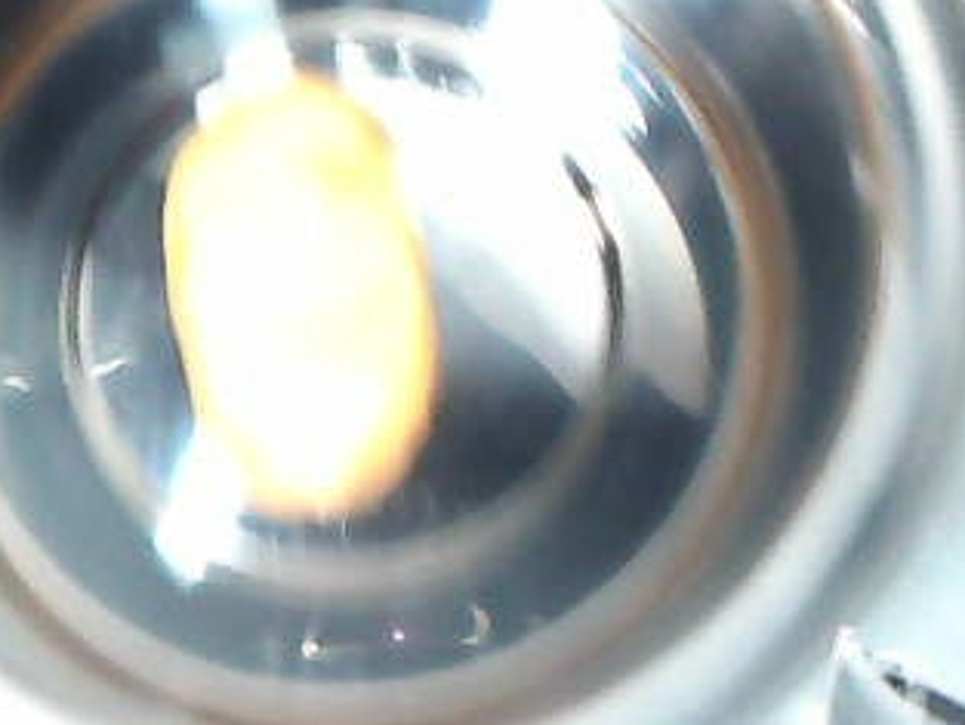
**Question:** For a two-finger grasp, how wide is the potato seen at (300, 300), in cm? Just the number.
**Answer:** 5.1

